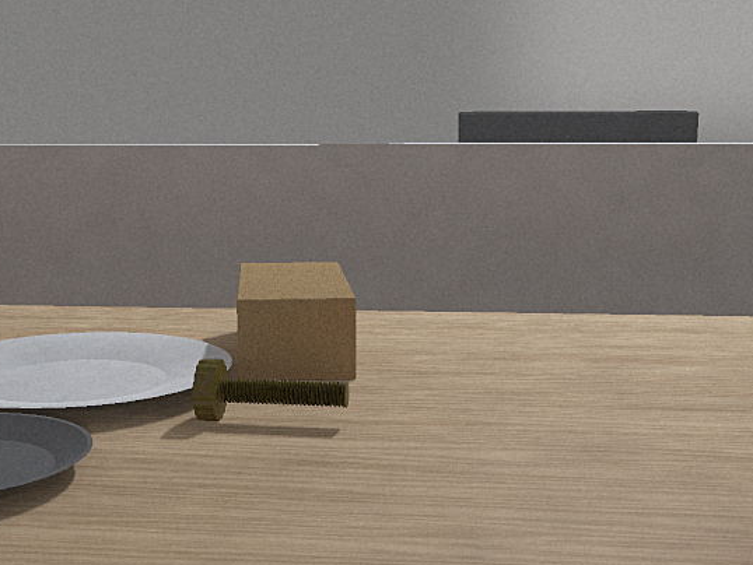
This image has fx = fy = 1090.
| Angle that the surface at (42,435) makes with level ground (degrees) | 29 degrees |
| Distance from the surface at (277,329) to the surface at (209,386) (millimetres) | 119 mm |
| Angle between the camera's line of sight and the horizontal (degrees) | 9 degrees |
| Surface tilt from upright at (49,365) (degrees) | 88 degrees |
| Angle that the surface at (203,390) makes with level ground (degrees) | 77 degrees |
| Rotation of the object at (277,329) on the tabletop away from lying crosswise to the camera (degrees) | 84 degrees |
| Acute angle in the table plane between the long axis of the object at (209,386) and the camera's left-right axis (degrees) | 6 degrees |
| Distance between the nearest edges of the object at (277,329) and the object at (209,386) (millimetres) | 74 mm |
